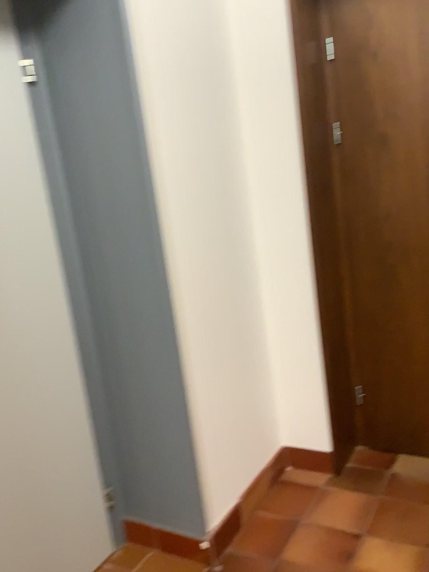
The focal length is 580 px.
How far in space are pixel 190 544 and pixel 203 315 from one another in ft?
2.95

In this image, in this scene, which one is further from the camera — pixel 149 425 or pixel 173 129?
pixel 149 425

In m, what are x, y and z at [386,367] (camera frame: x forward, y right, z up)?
(2.71, 0.80, -0.38)

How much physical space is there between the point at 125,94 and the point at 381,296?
57.7 inches

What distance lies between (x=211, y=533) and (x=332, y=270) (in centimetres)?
122

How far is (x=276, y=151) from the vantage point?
7.95 feet

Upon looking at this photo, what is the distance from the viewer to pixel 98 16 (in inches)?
72.4

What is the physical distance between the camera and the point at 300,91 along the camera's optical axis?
2.31 m

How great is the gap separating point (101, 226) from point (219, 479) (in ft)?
3.56

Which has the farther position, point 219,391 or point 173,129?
point 219,391

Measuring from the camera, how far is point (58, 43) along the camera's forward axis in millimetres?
1953

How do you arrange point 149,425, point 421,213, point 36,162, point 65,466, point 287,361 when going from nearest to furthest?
1. point 36,162
2. point 65,466
3. point 149,425
4. point 421,213
5. point 287,361

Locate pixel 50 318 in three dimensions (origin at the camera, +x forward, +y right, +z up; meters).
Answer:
(2.01, -0.58, -0.11)

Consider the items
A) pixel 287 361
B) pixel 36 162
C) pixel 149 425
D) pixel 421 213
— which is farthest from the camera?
pixel 287 361

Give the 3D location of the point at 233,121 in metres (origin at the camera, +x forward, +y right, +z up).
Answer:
(2.33, 0.08, 0.67)

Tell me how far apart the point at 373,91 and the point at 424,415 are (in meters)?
1.45

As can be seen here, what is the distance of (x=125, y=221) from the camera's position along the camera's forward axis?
79.1 inches

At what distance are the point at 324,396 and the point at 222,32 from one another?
5.33 feet

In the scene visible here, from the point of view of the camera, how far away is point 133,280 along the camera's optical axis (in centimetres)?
206

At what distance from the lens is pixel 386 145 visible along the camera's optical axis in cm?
244

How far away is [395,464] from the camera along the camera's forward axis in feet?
8.73

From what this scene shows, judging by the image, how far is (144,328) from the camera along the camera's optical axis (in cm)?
210

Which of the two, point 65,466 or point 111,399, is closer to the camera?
point 65,466
